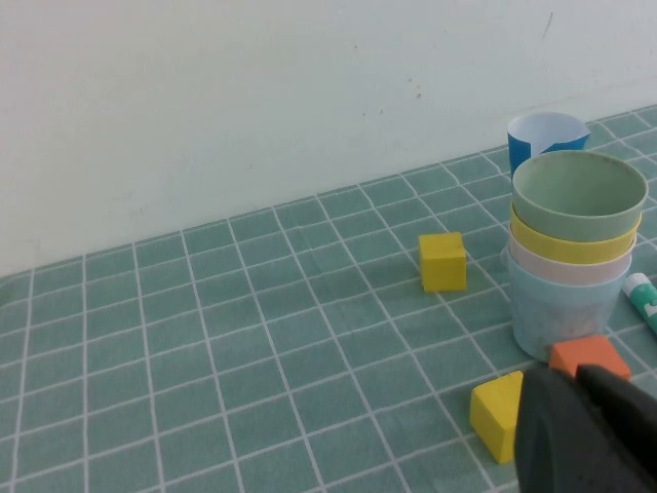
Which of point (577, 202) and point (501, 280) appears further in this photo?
point (501, 280)

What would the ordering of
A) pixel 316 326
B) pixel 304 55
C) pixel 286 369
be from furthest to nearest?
pixel 304 55, pixel 316 326, pixel 286 369

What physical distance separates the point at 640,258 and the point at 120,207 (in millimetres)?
488

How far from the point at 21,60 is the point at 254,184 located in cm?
24.0

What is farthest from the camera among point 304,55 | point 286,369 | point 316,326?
point 304,55

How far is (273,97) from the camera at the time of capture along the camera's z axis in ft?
2.018

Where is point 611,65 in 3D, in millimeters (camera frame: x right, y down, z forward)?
(323, -218, 727)

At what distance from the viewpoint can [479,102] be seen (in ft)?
2.284

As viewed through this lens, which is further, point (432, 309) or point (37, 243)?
point (37, 243)

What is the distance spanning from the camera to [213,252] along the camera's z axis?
62.0 cm

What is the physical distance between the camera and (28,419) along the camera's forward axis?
0.469 meters

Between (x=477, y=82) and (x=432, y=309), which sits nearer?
(x=432, y=309)

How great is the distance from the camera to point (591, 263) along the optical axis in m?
0.379

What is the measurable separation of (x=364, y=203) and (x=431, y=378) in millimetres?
251

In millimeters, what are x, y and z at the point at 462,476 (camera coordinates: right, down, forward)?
(82, 140, 394)

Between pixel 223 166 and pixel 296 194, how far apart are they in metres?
0.089

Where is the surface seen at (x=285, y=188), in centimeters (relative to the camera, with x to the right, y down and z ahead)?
(-4.9, -7.1, 67.6)

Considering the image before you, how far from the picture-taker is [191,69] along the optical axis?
1.886 ft

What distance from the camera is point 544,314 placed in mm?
420

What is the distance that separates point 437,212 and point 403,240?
2.35 inches

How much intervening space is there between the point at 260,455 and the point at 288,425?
0.029m

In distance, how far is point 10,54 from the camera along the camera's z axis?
20.57 inches

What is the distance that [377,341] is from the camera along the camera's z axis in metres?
0.496
